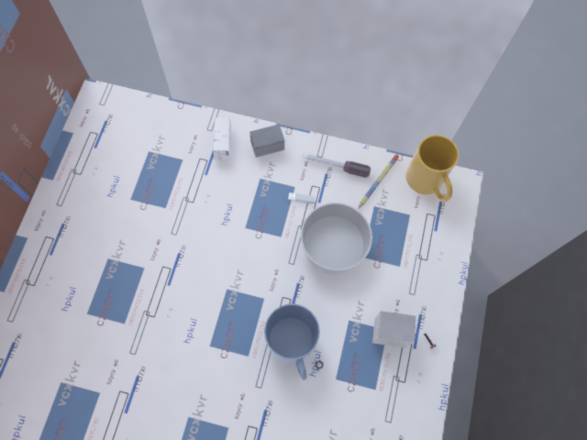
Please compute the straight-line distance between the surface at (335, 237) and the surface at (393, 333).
20.4 cm.
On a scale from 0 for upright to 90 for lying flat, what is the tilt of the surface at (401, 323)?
90°.
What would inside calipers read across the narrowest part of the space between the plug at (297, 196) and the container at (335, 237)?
2.8 cm.
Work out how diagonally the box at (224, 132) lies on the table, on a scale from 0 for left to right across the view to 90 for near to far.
90°.
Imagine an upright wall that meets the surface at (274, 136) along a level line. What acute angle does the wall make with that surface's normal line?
0°.
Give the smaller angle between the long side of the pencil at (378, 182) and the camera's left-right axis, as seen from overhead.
54°.
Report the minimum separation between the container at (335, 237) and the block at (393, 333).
8.6 cm.
